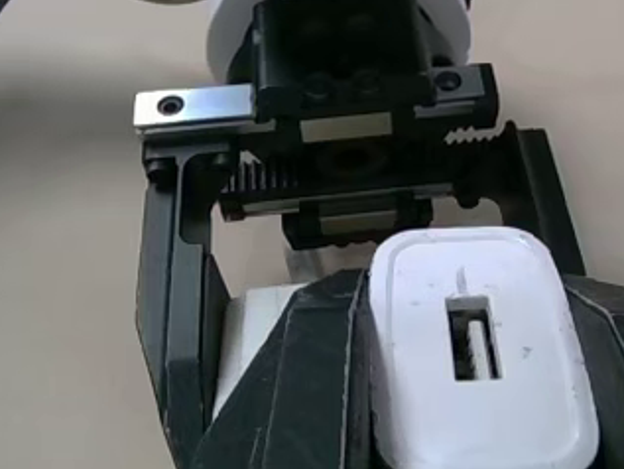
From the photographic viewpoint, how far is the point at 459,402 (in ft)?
0.24

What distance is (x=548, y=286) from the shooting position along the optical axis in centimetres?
8.6

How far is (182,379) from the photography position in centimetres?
13.7

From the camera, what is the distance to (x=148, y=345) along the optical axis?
14.1 centimetres

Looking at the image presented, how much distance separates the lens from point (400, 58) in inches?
5.97

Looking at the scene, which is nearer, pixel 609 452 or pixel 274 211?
pixel 609 452

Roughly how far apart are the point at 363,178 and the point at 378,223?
0.042 feet

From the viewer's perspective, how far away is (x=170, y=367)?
0.450 ft

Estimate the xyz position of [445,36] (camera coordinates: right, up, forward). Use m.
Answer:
(0.031, 0.046, 0.178)

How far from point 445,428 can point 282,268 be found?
0.511ft

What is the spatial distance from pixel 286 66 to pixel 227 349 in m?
0.06

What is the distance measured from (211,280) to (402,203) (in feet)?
0.15

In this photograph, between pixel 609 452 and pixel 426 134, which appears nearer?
pixel 609 452

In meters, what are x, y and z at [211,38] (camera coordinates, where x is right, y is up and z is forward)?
(-0.023, 0.046, 0.183)

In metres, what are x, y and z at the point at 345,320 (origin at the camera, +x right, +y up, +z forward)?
(0.004, -0.009, 0.081)

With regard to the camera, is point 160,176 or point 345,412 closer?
point 345,412

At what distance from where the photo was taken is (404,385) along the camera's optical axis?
0.08 meters

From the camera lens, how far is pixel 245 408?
6.9 cm

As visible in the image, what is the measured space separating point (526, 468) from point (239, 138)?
0.11m

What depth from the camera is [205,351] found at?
0.465 ft
